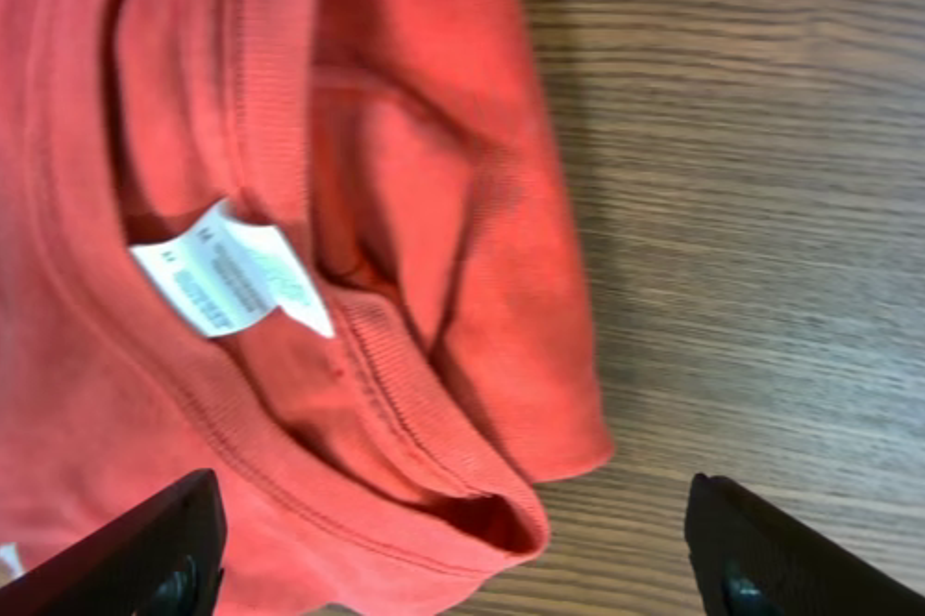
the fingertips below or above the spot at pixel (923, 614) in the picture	above
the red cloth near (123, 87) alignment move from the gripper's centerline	left by 7 centimeters; up by 6 centimeters
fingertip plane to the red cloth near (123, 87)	5 centimeters
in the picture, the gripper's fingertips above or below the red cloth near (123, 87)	below
